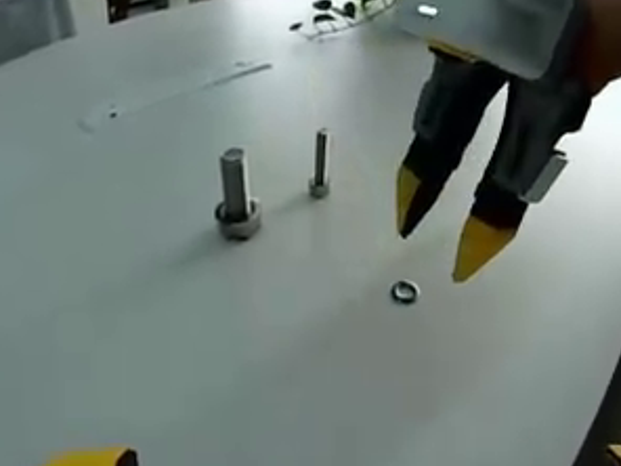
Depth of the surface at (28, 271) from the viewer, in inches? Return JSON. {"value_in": 11.8}
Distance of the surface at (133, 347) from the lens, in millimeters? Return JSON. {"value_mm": 253}
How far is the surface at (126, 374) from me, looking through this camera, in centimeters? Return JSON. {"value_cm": 23.8}
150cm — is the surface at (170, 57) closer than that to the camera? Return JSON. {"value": true}
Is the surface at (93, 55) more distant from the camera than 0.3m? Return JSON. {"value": true}
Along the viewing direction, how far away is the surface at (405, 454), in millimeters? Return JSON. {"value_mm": 204}
